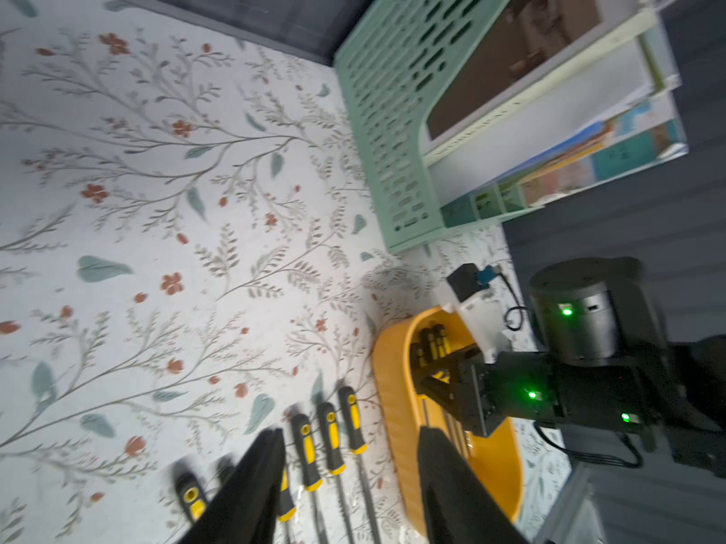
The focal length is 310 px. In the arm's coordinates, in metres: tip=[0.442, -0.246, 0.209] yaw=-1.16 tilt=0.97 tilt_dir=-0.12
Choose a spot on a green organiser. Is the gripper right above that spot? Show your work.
Green organiser: pixel (409, 46)
Going straight down, the gripper lands at: (204, 406)
Offset right in the image ≈ 0.126 m
Offset up in the image ≈ 0.324 m
Image right, in the arm's axes = (cos(yaw), sin(yaw)) = (cos(-1.16), sin(-1.16)) = (0.399, -0.917)
Image up, in the arm's axes = (-sin(yaw), cos(yaw)) = (0.917, 0.399)
Move = offset right · image right + offset up · image up = 0.126 · (0.399, -0.917) + 0.324 · (0.917, 0.399) = (0.347, 0.014) m
New position = tip + move = (0.442, -0.246) + (0.347, 0.014) = (0.789, -0.232) m
Length of the move = √(0.347² + 0.014²) = 0.347 m
Lined up (within 0.02 m)? 0.347 ≥ 0.02, so no
